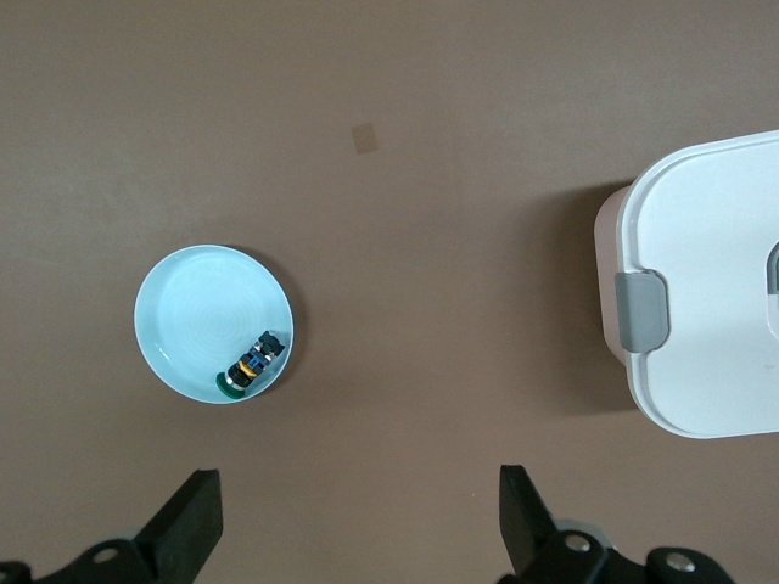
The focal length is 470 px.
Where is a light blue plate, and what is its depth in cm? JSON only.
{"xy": [209, 298], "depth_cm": 54.2}
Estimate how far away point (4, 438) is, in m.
0.593
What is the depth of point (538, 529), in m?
0.113
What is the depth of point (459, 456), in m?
0.560
